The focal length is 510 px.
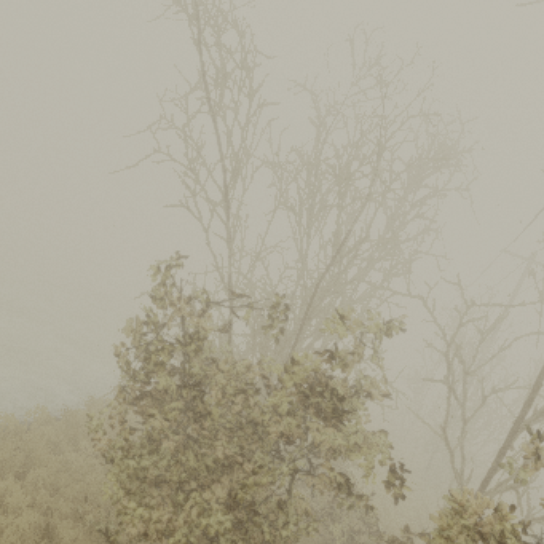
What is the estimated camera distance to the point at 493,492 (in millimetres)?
9047

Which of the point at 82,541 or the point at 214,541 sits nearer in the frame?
the point at 214,541

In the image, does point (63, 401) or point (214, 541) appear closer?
point (214, 541)

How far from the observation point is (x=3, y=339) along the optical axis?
2024 cm

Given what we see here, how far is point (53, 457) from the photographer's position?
431 inches

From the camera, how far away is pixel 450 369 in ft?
32.6

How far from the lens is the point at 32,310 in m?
26.7

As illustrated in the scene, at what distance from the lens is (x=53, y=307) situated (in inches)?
1156

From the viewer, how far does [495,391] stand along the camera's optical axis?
10.0 metres

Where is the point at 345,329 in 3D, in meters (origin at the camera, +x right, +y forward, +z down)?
(0.91, 6.47, 0.77)

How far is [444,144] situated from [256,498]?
1175cm

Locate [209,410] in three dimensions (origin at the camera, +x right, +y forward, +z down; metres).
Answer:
(-0.88, 6.90, 1.98)

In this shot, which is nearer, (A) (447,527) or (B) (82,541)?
(A) (447,527)

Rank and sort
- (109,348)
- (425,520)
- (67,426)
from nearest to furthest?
(67,426), (425,520), (109,348)

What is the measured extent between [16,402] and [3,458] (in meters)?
4.66

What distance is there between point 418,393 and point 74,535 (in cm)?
2373

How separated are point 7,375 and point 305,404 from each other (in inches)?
518

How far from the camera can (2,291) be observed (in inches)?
1108

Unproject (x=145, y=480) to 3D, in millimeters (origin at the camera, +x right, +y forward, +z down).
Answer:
(-2011, 7600, 3351)

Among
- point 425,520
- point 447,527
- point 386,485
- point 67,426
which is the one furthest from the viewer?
point 425,520

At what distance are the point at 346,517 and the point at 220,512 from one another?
5.70m
